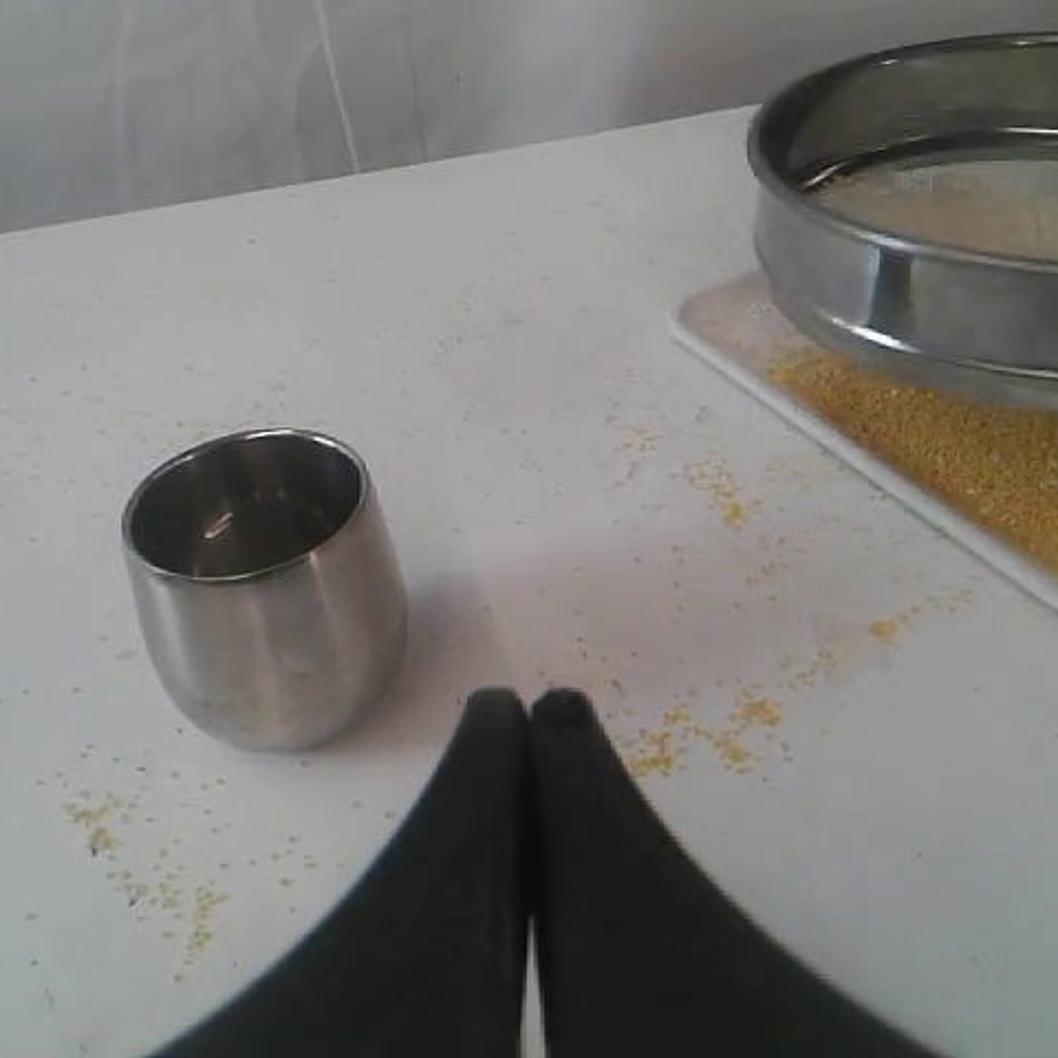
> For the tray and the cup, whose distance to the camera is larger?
The tray
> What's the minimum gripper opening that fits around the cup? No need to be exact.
About 7 centimetres
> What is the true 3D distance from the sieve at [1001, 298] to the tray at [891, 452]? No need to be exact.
About 11 centimetres
